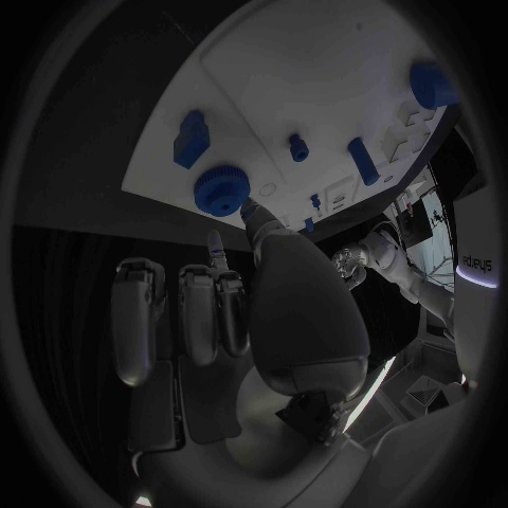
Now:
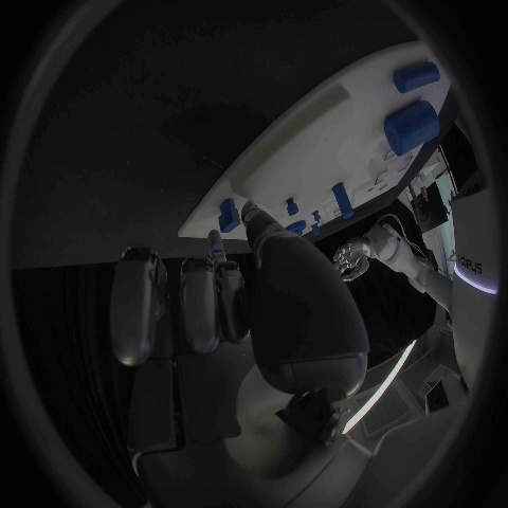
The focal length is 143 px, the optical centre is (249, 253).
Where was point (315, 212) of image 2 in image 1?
[315, 196]
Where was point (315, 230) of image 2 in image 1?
[310, 226]
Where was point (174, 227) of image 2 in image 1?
[120, 174]
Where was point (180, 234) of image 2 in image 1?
[128, 188]
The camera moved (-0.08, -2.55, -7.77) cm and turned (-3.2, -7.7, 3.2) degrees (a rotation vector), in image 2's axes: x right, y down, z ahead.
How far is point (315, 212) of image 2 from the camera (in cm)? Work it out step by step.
In image 1: (315, 196)
Lens distortion: too large to triangulate
Depth ≈ 28.1 cm
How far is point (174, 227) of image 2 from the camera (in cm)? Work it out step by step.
In image 1: (120, 174)
Lens distortion: too large to triangulate
Depth ≈ 17.6 cm
